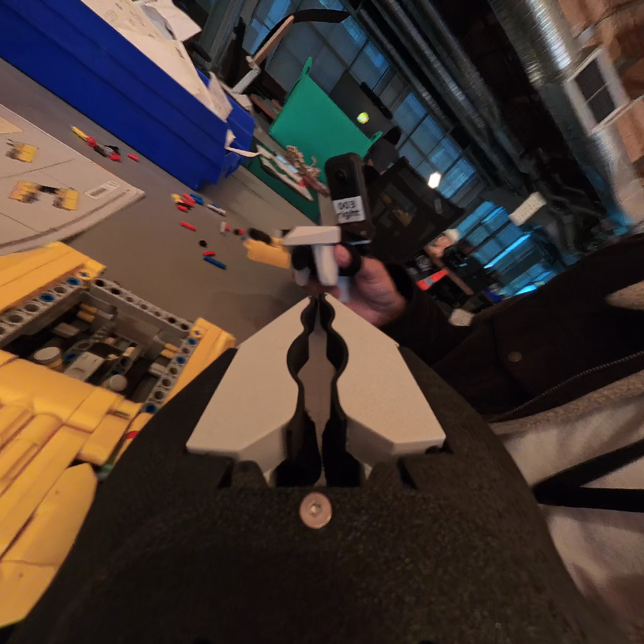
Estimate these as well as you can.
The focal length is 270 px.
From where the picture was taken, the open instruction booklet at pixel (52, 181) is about 22.9 centimeters away.
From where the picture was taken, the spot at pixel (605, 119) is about 278.2 centimeters away.
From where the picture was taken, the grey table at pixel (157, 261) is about 24.9 centimeters away.
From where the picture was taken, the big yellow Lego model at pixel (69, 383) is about 9.2 centimeters away.
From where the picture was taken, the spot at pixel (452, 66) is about 438.4 centimeters away.
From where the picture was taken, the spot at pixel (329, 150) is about 119.1 centimeters away.
